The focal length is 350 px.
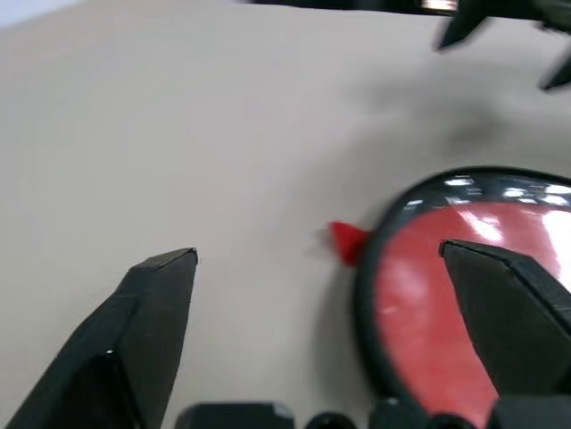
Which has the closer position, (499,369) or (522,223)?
(499,369)

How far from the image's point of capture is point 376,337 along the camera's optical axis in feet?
0.478

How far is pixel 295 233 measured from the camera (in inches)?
7.91

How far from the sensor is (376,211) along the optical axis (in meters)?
0.217

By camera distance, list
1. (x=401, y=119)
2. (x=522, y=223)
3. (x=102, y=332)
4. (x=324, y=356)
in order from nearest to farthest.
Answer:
1. (x=102, y=332)
2. (x=324, y=356)
3. (x=522, y=223)
4. (x=401, y=119)

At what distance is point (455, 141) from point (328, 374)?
206mm

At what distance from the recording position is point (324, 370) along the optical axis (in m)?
0.147

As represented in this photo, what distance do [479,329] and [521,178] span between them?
17.6 centimetres

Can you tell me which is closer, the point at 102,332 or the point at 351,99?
the point at 102,332

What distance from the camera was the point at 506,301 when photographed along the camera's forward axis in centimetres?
7.4

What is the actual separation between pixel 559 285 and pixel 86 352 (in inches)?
3.51

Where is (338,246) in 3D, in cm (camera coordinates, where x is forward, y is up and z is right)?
(19.2, -1.6, 2.9)

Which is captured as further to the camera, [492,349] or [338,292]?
[338,292]

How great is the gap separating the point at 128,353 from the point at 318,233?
0.148 meters

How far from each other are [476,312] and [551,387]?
24 millimetres

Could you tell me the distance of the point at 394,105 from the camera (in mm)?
307

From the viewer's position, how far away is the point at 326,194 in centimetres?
22.5

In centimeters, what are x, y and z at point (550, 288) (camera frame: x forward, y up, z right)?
(6.8, -1.4, 5.2)

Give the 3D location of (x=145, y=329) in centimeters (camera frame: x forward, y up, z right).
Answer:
(6.8, -2.2, -2.7)

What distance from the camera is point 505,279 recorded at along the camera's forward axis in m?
0.075

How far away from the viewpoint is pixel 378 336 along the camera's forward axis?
0.146 meters

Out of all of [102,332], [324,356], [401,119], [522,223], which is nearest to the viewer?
[102,332]

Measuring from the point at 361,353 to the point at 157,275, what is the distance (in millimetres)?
103
